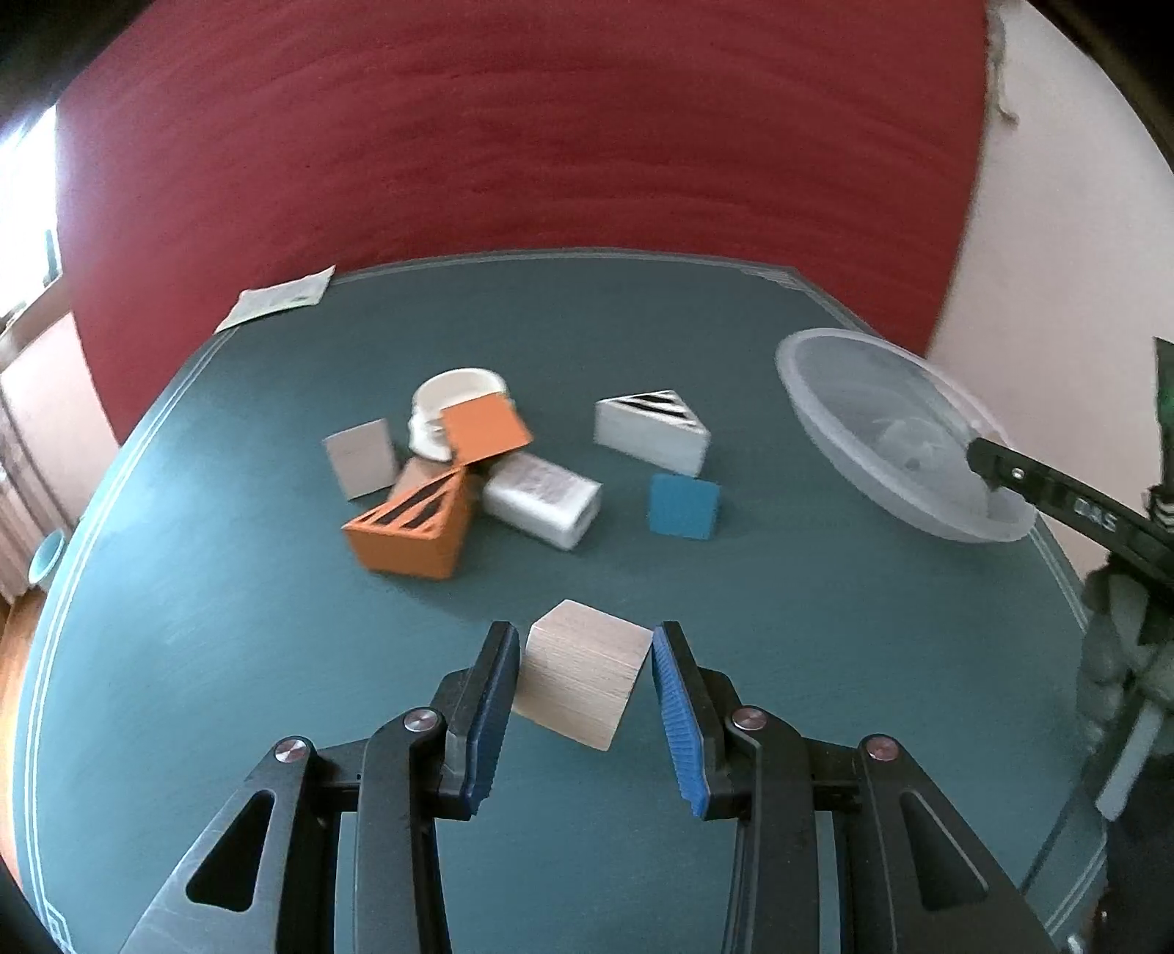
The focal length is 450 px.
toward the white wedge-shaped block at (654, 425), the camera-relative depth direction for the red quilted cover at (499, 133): closer
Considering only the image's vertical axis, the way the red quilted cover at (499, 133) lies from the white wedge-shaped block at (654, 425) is up.
